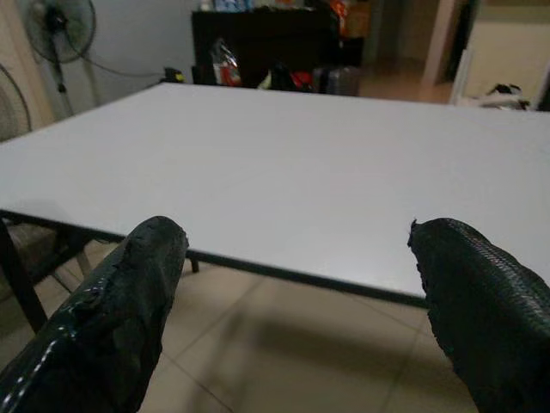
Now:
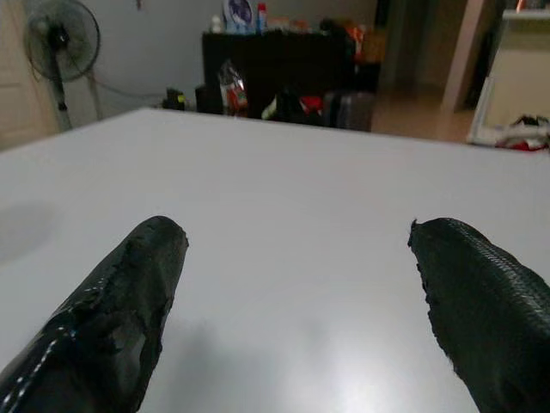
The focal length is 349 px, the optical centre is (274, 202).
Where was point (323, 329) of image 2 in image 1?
[360, 222]
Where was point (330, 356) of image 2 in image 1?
[368, 235]
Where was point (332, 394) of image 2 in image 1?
[373, 252]
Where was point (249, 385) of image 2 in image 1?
[320, 250]
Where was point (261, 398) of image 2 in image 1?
[330, 256]
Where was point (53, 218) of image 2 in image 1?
[130, 168]
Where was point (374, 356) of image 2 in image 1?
[397, 234]
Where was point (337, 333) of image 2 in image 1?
[370, 224]
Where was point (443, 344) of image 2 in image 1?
on the gripper
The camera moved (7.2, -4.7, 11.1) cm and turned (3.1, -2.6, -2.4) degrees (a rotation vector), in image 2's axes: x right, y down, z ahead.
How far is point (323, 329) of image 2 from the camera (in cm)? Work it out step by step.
In image 1: (360, 222)
Lens distortion: small
With the camera's turn undone = (360, 222) rotated by (-3.1, 2.6, 2.4) degrees = (376, 245)
Parallax in y = 245 - 329 = -84 px
Pixels from centre = 245 - 202 = 43 px
Depth = (focal length * move down - pixels from centre * move ahead) / parallax = (349 * (-4.7) - 43 * 11.1) / (-84) = (-1640.3 - 477.3) / (-84) = -2117.6 / (-84) = 25.2 cm
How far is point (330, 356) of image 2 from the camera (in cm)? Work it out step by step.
In image 1: (368, 235)
Lens distortion: small
With the camera's turn undone = (368, 235) rotated by (-3.1, 2.6, 2.4) degrees = (384, 259)
Parallax in y = 259 - 356 = -97 px
Pixels from centre = 259 - 202 = 57 px
Depth = (focal length * move down - pixels from centre * move ahead) / parallax = (349 * (-4.7) - 57 * 11.1) / (-97) = (-1640.3 - 632.7) / (-97) = -2273 / (-97) = 23.4 cm
